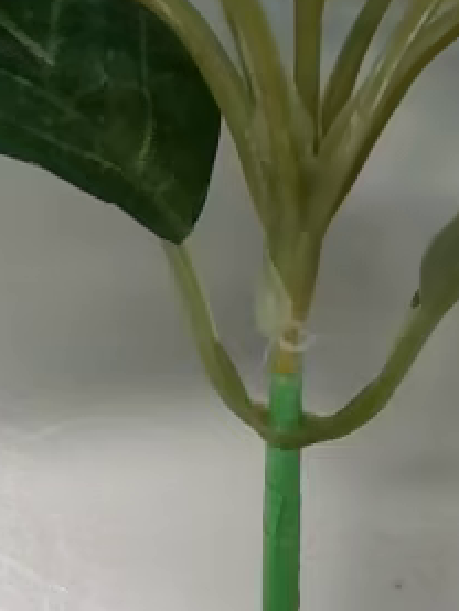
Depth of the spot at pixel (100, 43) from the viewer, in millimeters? About 99 mm
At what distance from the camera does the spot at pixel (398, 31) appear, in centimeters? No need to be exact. About 11 cm
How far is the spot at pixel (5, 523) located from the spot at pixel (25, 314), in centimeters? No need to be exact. About 3 cm
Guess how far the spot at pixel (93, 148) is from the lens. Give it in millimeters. About 98 mm
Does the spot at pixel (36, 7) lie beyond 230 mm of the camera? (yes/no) No
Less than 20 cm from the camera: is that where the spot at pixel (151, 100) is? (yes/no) Yes
